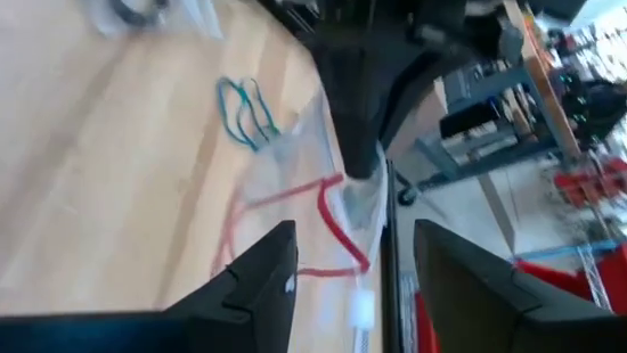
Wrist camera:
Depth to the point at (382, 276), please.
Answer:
0.53 metres.
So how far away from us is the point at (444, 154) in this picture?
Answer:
2.03 metres.
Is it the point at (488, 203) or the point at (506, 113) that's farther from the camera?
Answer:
The point at (488, 203).
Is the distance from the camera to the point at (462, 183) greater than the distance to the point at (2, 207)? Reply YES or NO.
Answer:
YES.
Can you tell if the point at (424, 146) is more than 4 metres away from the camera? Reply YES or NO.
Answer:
NO.
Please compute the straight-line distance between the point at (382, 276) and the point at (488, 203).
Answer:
3.67 metres.
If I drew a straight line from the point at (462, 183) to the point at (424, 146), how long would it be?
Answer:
1.66 metres.
